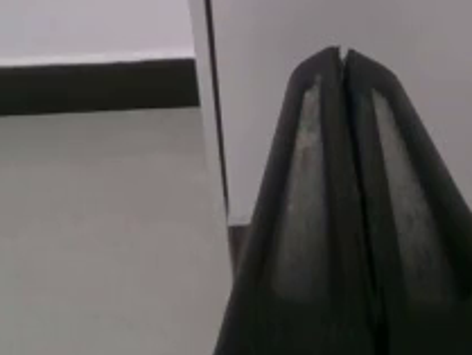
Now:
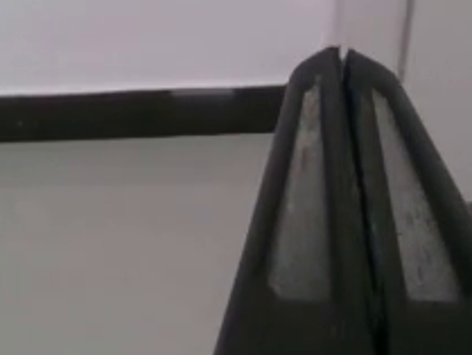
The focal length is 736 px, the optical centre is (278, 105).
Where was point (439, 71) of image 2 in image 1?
[248, 85]
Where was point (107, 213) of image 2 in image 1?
out of view
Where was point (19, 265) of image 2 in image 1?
out of view
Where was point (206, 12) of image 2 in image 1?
out of view
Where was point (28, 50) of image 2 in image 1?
out of view
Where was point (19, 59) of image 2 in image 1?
out of view
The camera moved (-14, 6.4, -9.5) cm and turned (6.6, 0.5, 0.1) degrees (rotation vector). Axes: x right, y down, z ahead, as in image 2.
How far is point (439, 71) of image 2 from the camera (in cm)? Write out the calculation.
Same point in image 1: (248, 85)
Lens distortion: small
Corrected for the turn = (248, 85) rotated by (-6.6, -0.5, -0.1) degrees = (241, 170)
Disparity in x = 241 - 439 = -198 px
Pixels from centre = 241 - 278 = -37 px
Depth = (focal length * move right - pixels from centre * move ahead) / disparity = (736 * (-14) - (-37) * (-9.5)) / (-198) = (-10304 - 351.5) / (-198) = -10655.5 / (-198) = 53.8 cm
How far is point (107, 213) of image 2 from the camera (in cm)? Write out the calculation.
Same point in image 1: out of view, so can't triangulate
Depth ~ 77.9 cm
